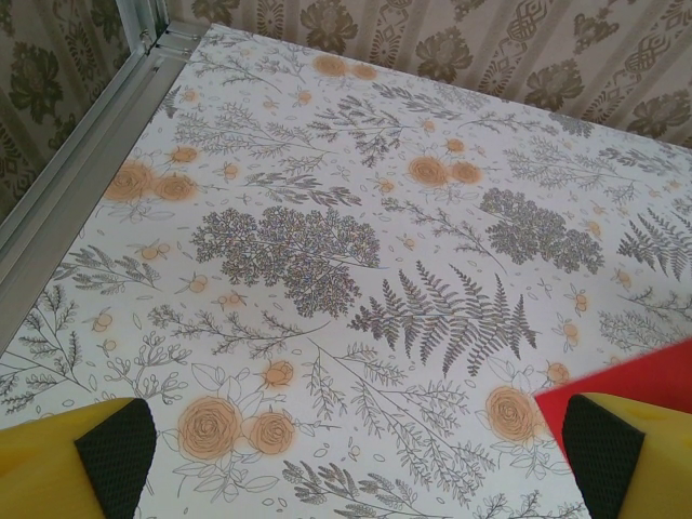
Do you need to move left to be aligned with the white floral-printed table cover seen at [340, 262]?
Yes
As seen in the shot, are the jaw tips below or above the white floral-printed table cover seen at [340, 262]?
Below
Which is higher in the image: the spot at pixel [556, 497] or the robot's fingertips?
The robot's fingertips
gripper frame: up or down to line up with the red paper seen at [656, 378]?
Down
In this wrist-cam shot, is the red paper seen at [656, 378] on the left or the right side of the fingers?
Right
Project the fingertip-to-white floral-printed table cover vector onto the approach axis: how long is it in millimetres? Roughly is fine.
About 251 mm
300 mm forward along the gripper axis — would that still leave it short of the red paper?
No
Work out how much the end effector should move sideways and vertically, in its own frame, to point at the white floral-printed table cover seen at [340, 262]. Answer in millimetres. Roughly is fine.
Left 11 mm / down 85 mm
